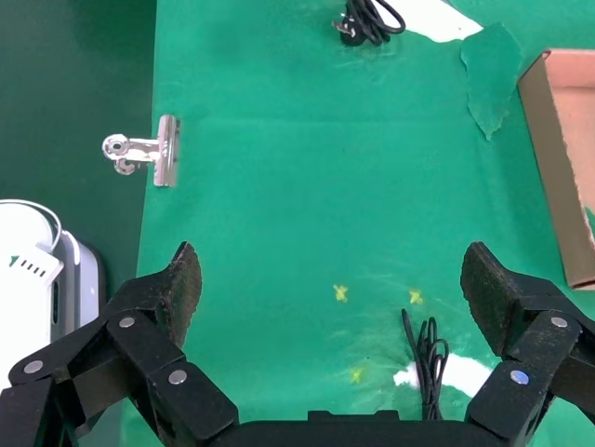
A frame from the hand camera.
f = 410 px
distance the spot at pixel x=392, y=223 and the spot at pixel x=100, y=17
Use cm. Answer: 37.3 cm
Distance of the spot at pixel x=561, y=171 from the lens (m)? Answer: 0.386 m
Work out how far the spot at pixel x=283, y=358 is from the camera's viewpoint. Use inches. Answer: 13.0 in
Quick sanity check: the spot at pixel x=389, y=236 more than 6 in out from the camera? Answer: yes
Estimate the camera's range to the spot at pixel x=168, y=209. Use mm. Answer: 364 mm
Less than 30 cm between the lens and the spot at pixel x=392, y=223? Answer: no
